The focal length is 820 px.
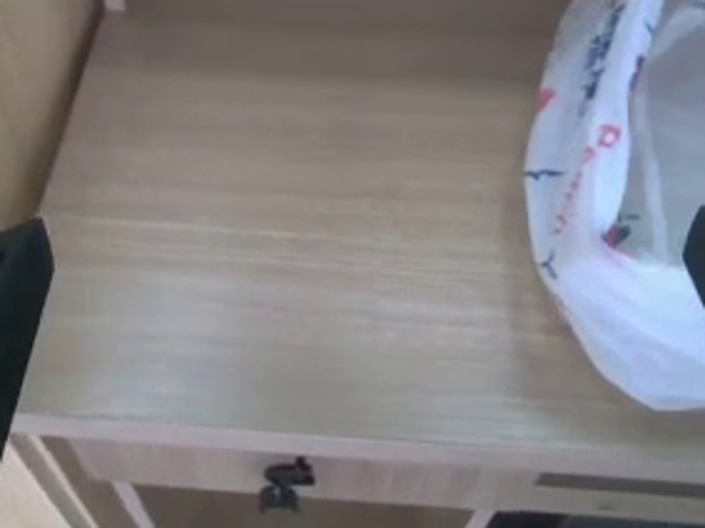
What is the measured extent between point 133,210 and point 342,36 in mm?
208

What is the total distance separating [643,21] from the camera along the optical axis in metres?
0.492

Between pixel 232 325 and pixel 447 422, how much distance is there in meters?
0.126

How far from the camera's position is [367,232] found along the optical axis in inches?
19.57

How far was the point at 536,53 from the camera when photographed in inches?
23.60

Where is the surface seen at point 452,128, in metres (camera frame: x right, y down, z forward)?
(0.062, -0.088, 0.551)

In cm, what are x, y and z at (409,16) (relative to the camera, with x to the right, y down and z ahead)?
(3.9, -18.0, 61.5)

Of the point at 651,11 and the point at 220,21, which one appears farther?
the point at 220,21

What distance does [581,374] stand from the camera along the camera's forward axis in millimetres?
454

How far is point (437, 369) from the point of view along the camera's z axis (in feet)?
1.468

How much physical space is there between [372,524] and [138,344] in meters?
0.617

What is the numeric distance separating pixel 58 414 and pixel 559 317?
275mm

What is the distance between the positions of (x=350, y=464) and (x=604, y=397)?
14.4 centimetres

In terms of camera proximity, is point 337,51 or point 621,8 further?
point 337,51

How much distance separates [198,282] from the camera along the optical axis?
1.534 feet

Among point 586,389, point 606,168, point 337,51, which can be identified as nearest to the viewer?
point 606,168

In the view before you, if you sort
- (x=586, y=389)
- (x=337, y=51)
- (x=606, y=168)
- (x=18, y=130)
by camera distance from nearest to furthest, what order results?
(x=606, y=168) < (x=586, y=389) < (x=18, y=130) < (x=337, y=51)

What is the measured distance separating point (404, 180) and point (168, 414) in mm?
208

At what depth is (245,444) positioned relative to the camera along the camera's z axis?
1.411 ft

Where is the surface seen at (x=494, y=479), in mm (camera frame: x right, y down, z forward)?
(82, 128, 500)

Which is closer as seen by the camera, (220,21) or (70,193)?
(70,193)

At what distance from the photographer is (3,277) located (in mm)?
109

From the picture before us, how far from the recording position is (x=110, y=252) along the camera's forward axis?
474 millimetres
